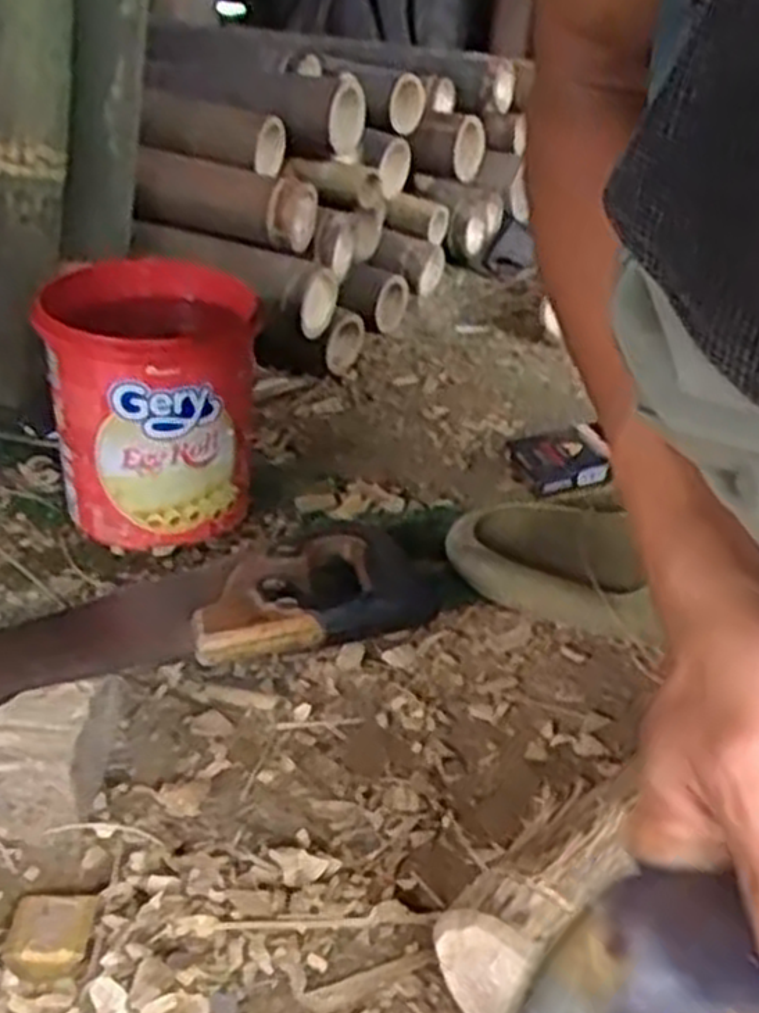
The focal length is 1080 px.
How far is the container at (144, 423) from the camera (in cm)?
75.8
